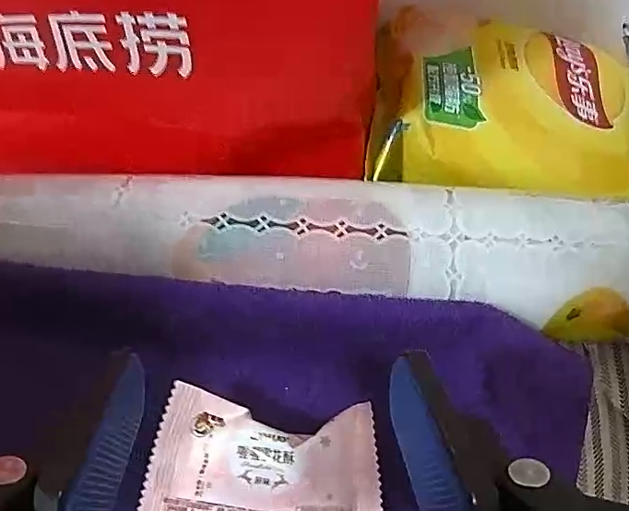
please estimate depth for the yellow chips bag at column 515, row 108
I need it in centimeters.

24.1 centimeters from the camera.

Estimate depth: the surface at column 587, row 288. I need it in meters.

That's 0.199 meters.

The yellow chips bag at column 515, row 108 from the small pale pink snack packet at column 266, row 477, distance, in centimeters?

Just about 18.7 centimeters.

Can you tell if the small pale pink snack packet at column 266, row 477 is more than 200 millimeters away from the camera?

no

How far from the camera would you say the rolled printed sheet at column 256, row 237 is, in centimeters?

19.9 centimeters.

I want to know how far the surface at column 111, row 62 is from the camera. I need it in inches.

About 7.9 inches from the camera.

